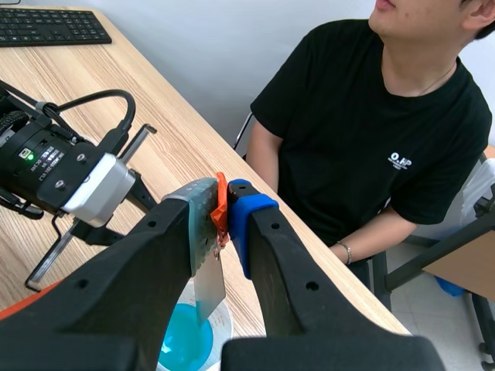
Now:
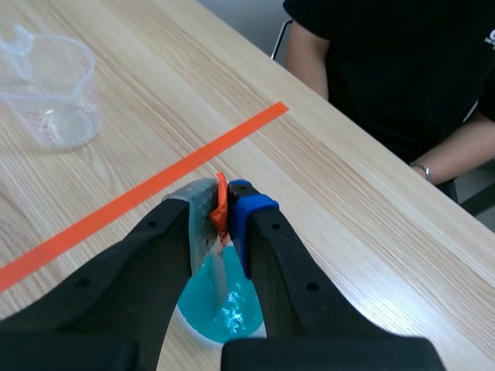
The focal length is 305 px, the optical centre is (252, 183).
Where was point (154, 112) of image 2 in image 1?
hidden
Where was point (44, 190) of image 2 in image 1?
[44, 247]
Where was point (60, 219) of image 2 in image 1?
[55, 272]
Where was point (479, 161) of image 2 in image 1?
[388, 244]
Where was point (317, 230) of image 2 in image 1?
[253, 295]
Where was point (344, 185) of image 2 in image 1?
hidden
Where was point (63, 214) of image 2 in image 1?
[57, 268]
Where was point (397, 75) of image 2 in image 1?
[329, 173]
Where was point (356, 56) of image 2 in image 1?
[300, 154]
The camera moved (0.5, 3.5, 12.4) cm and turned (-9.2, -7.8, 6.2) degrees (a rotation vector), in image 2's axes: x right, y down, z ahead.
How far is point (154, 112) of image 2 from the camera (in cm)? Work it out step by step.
Same point in image 1: hidden, so can't triangulate
Depth by eye ≈ 38.6 cm
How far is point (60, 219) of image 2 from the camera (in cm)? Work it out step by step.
Same point in image 1: (55, 272)
Lens distortion: small
Without the rotation = (55, 272) rotated by (9.2, 7.8, -6.2) degrees = (122, 233)
Shift in x = 122 − 60 = 62 px
Pixels from centre = 122 − 252 = -130 px
Depth = (focal length × move right − pixels from centre × move ahead) ÷ shift = (305 × 0.5 − (-130) × 12.4) ÷ 62 = (152.5 − (-1612)) ÷ 62 = 1764.5 ÷ 62 = 28.5 cm
